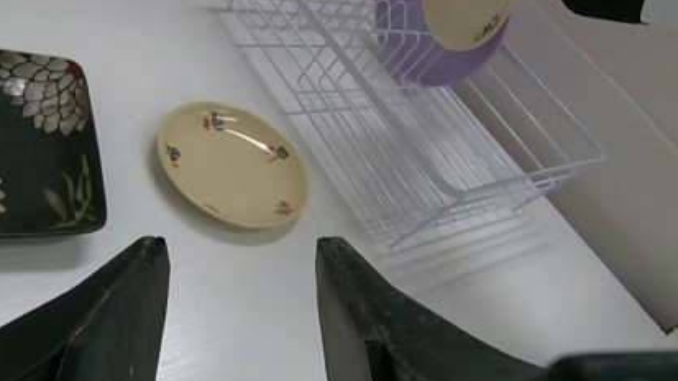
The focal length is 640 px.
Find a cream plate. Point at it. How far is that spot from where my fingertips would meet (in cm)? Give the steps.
Where the fingertips would meet: pixel (238, 246), depth ≈ 14.9 cm
Cream plate: pixel (229, 160), depth ≈ 60.5 cm
Ahead = object depth - fingertip depth = 60.5 - 14.9 = 45.6 cm
Right of the fingertips ≈ -2.7 cm
Down from the fingertips ≈ -3.2 cm
Total distance = √(ahead² + right² + down²) = √(45.6² + (-2.7)² + (-3.2)²) = 45.8 cm
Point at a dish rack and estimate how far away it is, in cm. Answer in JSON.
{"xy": [462, 160], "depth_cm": 80.5}
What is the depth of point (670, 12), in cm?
43.9
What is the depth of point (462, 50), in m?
0.74
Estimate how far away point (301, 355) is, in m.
0.50
